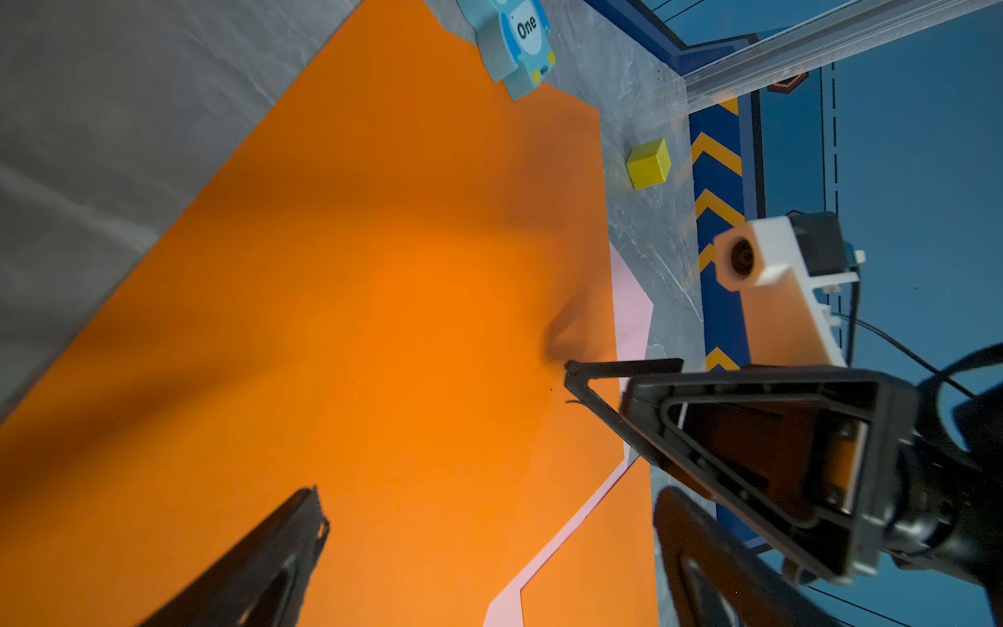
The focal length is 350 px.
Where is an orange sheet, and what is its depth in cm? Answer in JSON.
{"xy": [342, 329], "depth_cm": 14.5}
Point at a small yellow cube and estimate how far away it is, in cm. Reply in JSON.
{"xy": [649, 162], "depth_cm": 33.2}
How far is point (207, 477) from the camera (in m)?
0.113
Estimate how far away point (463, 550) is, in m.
0.190
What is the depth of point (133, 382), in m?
0.101
